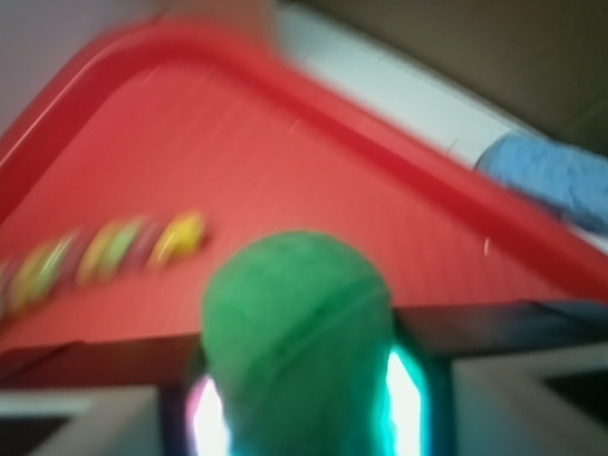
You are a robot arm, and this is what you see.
Query: Compute the depth of the spot at (522, 139) in camera coordinates.
1: 476 mm
2: 277 mm
3: 161 mm
Result: 3
Query: Depth estimate for the spot at (28, 332), please.
1: 160 mm
2: 111 mm
3: 76 mm
Result: 1
Query: The spot at (435, 11) — depth?
1: 157 mm
2: 279 mm
Result: 1
Query: Distance of the spot at (344, 13) from the lens?
1: 111 mm
2: 67 mm
3: 185 mm
4: 309 mm
Result: 3
Query: Report the depth value at the spot at (528, 133).
1: 110 mm
2: 179 mm
Result: 2
